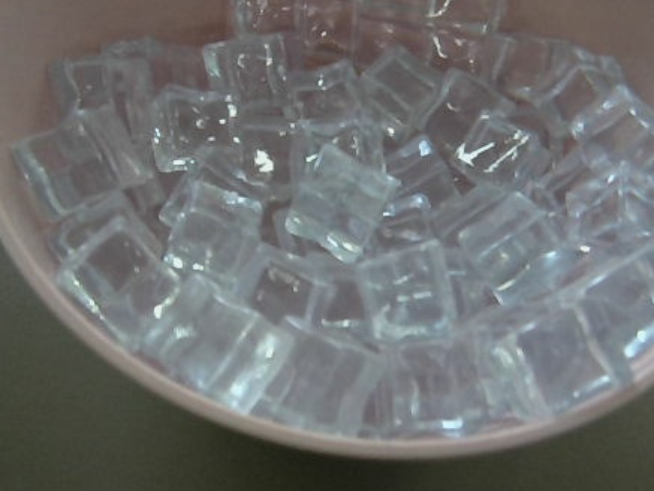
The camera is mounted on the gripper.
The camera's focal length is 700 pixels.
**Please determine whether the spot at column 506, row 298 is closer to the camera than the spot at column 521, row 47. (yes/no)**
yes

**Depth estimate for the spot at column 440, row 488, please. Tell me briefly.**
22.1 cm from the camera.

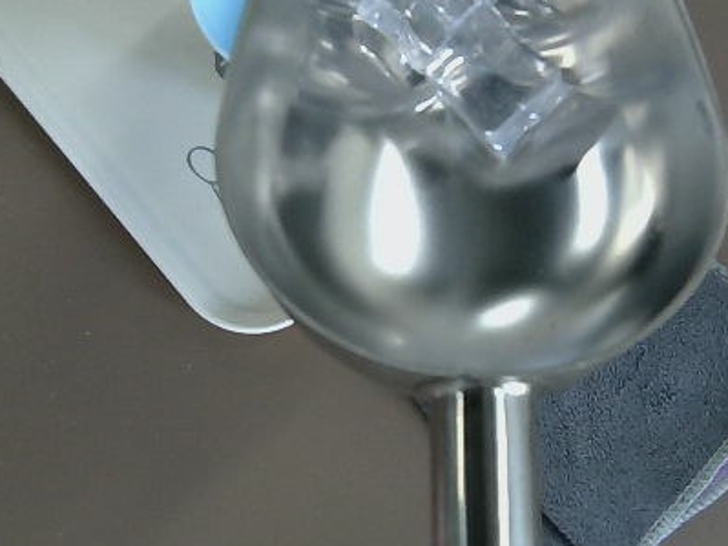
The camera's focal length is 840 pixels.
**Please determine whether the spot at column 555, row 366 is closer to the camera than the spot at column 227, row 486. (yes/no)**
yes

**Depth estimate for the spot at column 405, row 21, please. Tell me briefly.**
12.2 cm from the camera.

